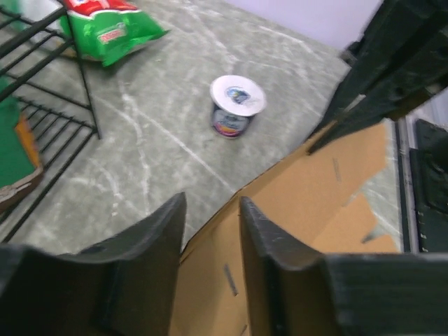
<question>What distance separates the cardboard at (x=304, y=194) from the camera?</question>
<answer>Roughly 0.243 meters.</answer>
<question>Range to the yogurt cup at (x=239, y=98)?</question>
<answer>Estimated at 0.354 meters.</answer>
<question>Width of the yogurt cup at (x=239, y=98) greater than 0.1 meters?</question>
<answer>no</answer>
